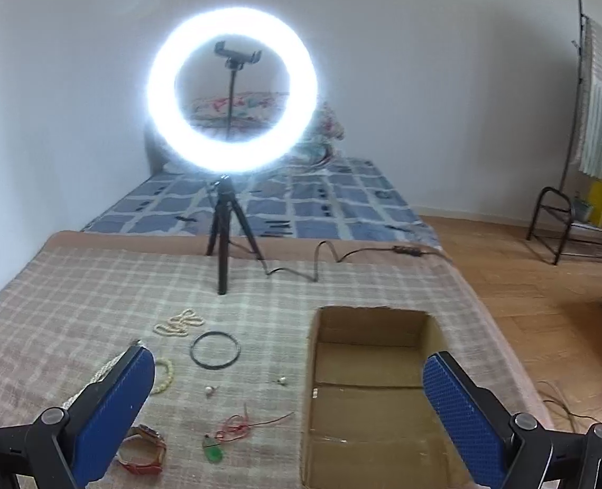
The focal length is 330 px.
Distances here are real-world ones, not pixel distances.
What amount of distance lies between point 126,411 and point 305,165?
127.6 cm

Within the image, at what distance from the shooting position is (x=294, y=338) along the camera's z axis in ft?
1.522

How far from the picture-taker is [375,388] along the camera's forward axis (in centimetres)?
37.5

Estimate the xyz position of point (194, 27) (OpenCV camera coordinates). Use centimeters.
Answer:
(-15.6, -33.0, 39.1)

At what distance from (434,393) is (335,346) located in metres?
0.358

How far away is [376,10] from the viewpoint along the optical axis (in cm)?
137.7

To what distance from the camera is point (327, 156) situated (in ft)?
4.216

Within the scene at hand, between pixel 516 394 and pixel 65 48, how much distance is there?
1186mm

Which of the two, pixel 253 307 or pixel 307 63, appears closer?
pixel 307 63

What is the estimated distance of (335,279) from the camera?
61.0cm

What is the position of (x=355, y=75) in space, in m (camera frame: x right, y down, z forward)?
(0.300, -0.902, 1.554)

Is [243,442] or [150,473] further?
[243,442]

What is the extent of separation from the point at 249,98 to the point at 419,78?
98.7 cm

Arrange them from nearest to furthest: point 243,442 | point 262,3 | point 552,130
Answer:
point 243,442 → point 262,3 → point 552,130

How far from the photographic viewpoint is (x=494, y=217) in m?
1.898

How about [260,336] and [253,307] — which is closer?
[260,336]

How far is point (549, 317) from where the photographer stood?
3.362 ft

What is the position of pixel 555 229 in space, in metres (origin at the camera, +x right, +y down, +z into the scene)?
(1.825, -0.120, 1.804)

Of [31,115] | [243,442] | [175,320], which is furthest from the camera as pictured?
[31,115]

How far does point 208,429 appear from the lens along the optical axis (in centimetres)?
31.3

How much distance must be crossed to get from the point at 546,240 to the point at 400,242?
1.642m

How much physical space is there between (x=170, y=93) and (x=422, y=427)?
0.592m

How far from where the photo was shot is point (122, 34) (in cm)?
82.0
